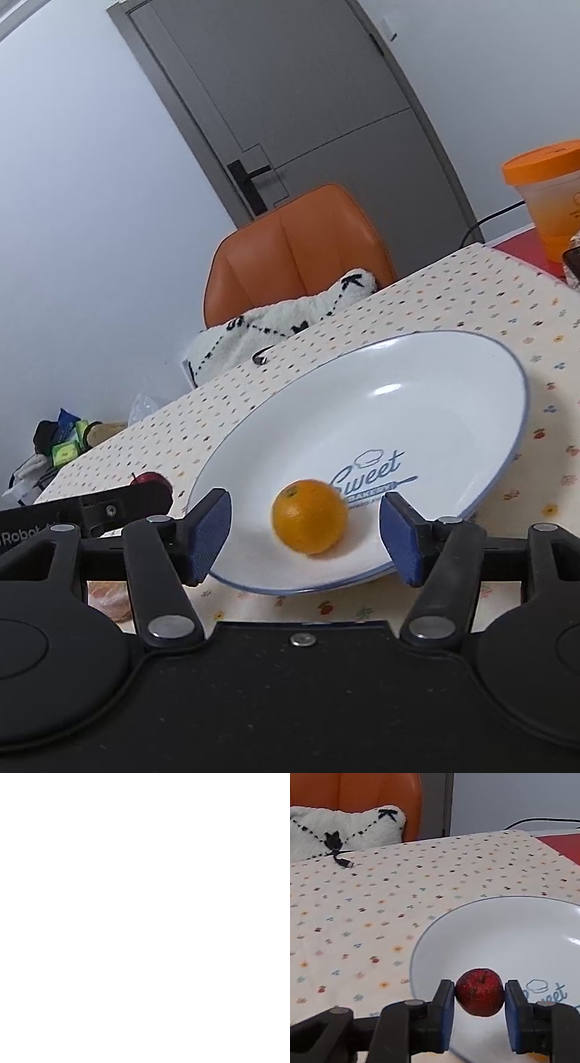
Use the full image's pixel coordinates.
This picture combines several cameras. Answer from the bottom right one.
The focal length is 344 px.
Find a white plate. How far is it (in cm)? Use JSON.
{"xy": [577, 941], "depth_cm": 31.4}
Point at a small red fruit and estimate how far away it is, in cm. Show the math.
Pixel: (479, 992)
Opposite edges: (479, 968), (479, 1017)
Size in pixels = 1017 - 968 = 49 px
Physical size ≈ 2.2 cm
Distance = focal length × physical size / size in pixels = 344 × 2.2 / 49 = 15.4 cm
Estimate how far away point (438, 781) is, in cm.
177.1
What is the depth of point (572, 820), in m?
1.125
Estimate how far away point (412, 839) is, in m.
0.824
